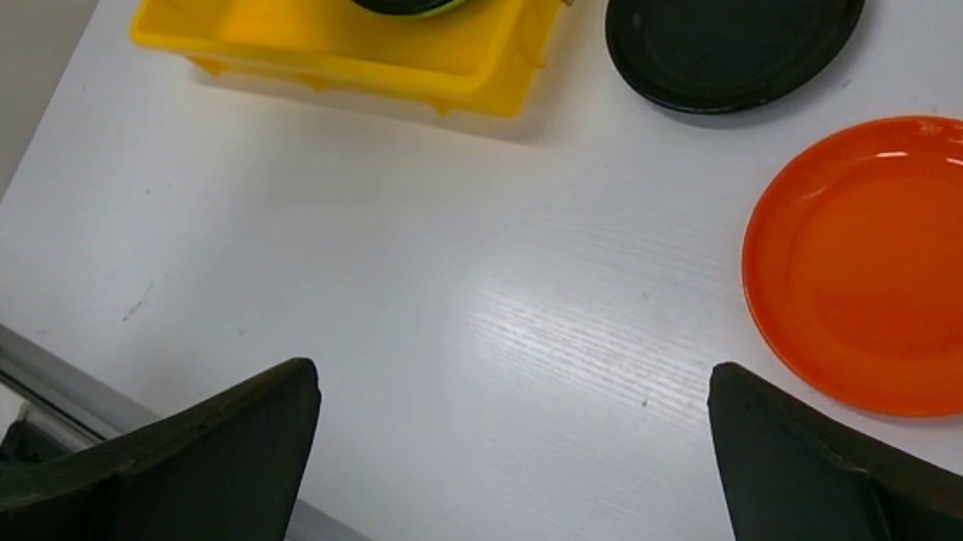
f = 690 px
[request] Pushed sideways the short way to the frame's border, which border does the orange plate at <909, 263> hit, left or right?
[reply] right
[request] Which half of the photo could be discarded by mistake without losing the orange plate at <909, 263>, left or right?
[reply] left
